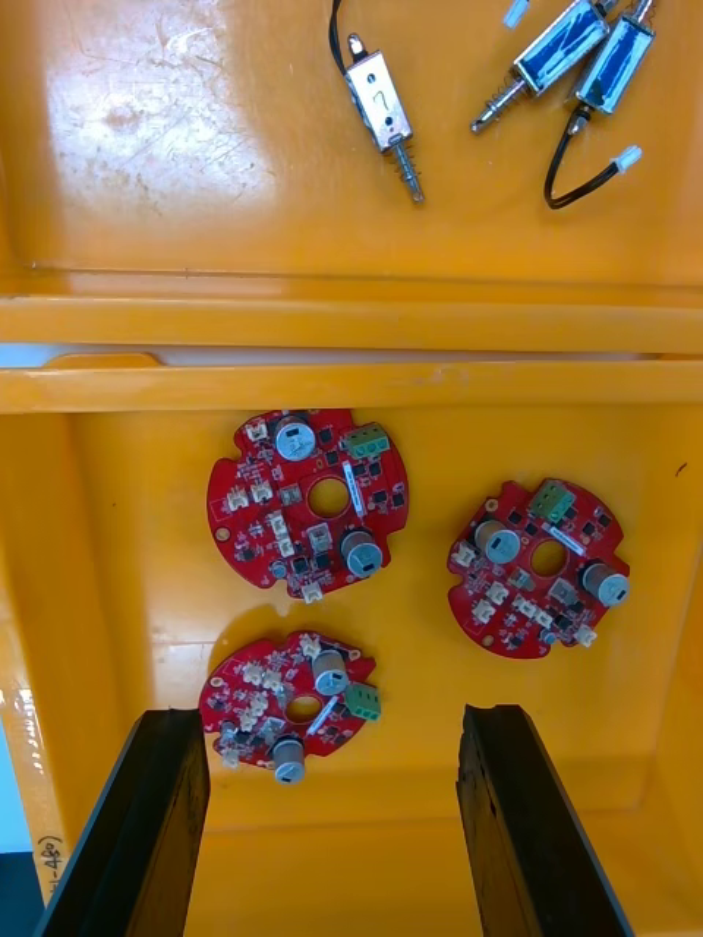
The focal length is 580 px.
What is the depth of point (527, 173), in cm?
22.8
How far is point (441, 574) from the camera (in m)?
0.285
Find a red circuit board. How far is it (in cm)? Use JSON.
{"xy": [498, 620], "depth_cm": 27.6}
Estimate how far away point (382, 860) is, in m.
0.319
